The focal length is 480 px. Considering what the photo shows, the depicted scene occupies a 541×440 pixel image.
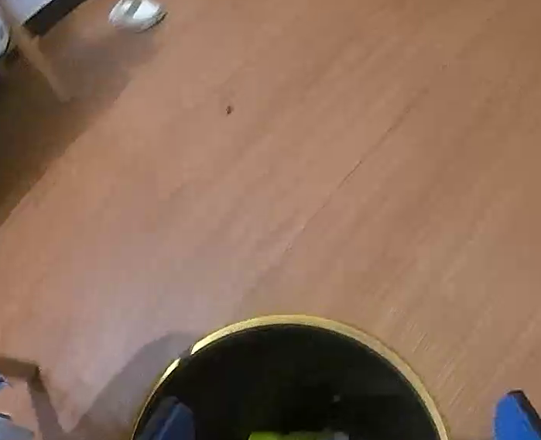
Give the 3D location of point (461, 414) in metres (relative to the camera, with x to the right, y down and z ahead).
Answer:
(0.222, 0.228, 0.493)

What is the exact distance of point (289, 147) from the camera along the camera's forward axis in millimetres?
835

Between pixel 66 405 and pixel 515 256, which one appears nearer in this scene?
pixel 515 256

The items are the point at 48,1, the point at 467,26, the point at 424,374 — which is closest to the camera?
the point at 424,374

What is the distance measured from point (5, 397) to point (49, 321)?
16.5 cm

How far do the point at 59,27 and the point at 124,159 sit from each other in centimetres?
110.5

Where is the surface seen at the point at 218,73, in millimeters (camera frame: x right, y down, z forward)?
(-125, -333, 1052)

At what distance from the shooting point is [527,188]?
0.646 m

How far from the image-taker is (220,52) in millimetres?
1112

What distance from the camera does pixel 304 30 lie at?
1067 millimetres

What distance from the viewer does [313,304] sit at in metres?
0.641

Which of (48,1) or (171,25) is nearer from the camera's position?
(171,25)

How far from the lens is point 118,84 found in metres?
1.178

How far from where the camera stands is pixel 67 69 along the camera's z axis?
1.367 m

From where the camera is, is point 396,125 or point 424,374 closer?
point 424,374

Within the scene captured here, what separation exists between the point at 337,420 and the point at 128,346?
1.191ft

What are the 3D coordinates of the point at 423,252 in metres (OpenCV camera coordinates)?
(0.212, 0.043, 0.638)

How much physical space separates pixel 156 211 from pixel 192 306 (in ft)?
0.721

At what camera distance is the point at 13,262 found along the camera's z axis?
0.909m

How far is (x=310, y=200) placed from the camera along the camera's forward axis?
75.1 cm

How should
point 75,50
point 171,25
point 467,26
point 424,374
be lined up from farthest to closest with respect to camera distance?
point 75,50
point 171,25
point 467,26
point 424,374

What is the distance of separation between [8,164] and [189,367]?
1056mm

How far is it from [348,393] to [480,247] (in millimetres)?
300
